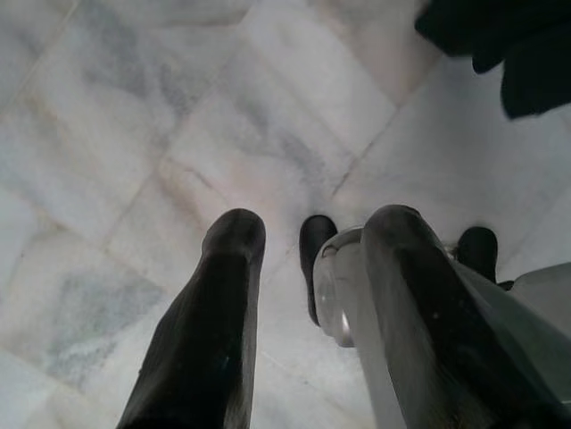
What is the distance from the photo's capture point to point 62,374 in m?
0.627

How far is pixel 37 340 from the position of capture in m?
0.620

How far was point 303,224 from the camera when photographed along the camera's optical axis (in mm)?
606

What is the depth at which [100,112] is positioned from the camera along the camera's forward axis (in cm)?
59.0

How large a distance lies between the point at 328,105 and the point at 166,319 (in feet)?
1.857

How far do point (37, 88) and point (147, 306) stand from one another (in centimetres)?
40.3

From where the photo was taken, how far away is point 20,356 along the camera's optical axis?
0.623 meters

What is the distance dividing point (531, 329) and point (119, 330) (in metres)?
0.654

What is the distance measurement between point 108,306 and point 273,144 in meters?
0.395

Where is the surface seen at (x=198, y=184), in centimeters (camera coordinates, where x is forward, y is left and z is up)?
(60.6, 15.5, 4.9)

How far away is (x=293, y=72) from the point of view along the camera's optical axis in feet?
1.931

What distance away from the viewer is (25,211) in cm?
60.5

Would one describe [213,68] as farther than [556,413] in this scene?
Yes

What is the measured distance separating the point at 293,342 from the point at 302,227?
19.9cm

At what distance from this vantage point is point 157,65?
585 millimetres

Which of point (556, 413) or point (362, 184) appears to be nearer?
point (556, 413)

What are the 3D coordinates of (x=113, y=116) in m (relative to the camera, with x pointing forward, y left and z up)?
(0.590, 0.292, 0.160)

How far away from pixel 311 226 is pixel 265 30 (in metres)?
0.324

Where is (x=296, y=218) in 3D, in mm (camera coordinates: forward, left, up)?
(613, -9, -7)

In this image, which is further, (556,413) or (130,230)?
(130,230)

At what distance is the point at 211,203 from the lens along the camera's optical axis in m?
0.610
